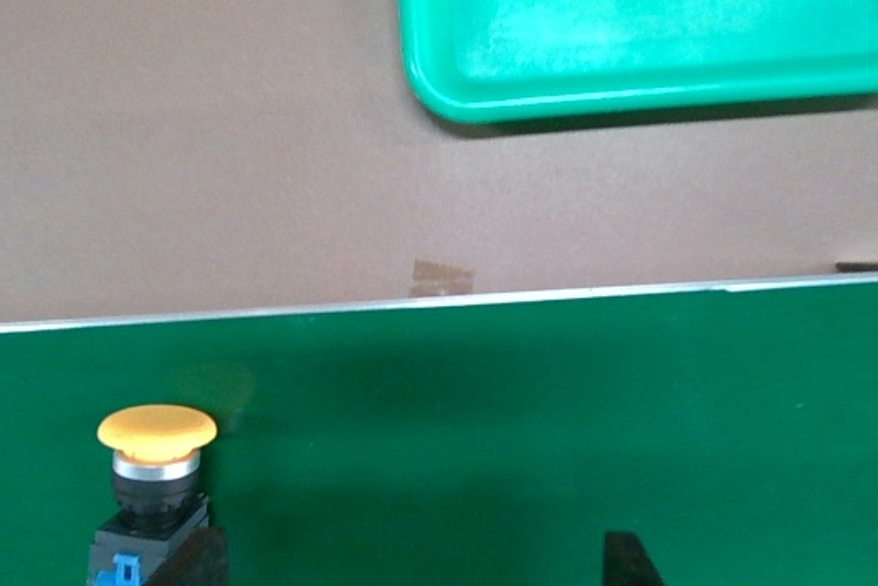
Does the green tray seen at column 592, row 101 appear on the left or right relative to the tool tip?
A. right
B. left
A. right
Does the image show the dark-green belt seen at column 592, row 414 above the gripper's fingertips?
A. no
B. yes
B. yes
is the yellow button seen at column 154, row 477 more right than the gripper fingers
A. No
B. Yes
A. No
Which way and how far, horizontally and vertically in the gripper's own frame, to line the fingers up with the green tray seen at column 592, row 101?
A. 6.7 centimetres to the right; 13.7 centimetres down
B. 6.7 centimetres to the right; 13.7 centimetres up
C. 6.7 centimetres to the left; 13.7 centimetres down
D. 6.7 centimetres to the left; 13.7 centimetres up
B. 6.7 centimetres to the right; 13.7 centimetres up
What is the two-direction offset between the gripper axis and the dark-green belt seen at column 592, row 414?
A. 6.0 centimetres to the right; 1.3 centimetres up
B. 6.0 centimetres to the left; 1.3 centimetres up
A. 6.0 centimetres to the right; 1.3 centimetres up
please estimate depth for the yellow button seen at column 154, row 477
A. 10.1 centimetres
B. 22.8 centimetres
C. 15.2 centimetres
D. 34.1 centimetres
B. 22.8 centimetres
